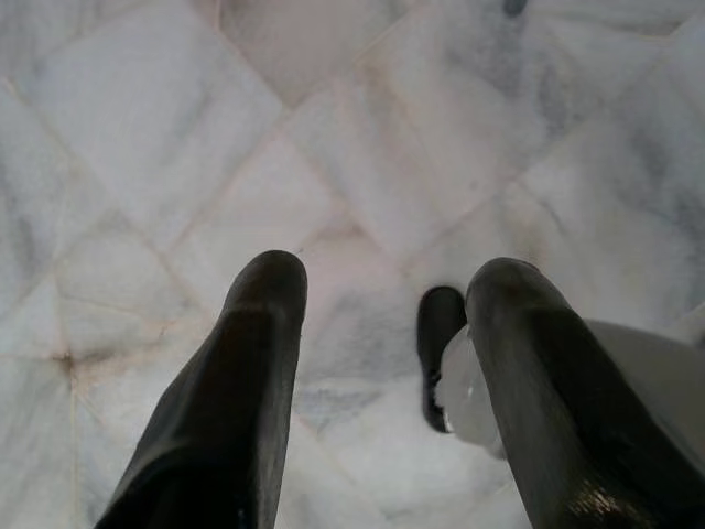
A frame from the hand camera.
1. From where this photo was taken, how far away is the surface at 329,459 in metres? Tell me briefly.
Around 0.639 m.
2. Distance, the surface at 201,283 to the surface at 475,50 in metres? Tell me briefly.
Looks like 0.512 m.
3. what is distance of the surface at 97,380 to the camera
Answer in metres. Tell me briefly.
About 0.674 m from the camera.
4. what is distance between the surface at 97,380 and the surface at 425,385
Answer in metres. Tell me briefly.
Somewhere around 0.493 m.
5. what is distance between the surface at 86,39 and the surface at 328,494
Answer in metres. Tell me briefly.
Straight line: 0.765 m.
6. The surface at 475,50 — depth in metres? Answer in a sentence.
It's about 0.617 m away.
